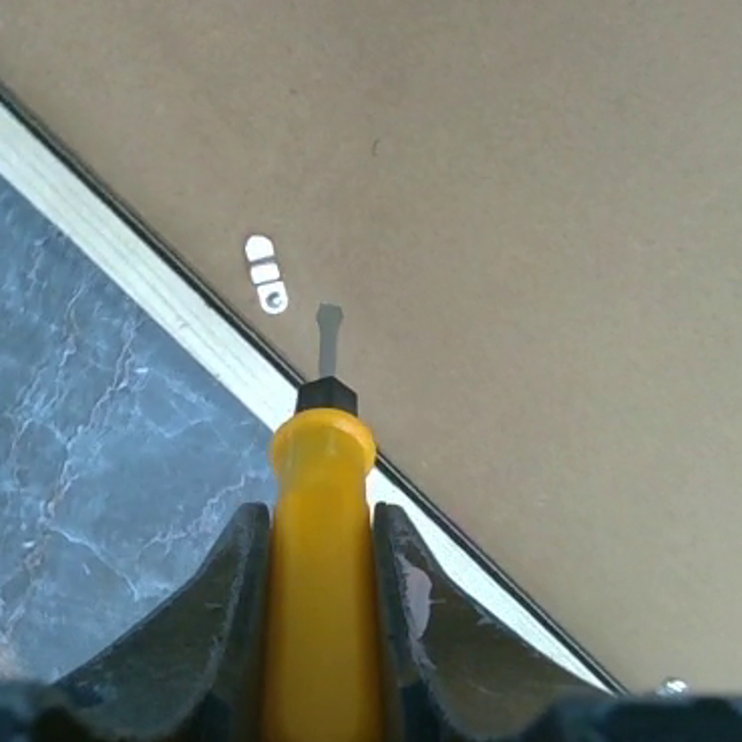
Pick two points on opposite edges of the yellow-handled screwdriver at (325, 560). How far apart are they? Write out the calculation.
Real size ≈ 1.4 cm
Edge pixels: (272, 560), (373, 560)
Size in pixels = 373 - 272 = 101 px
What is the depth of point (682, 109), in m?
0.232
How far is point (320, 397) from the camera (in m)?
0.167
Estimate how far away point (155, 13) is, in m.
0.234
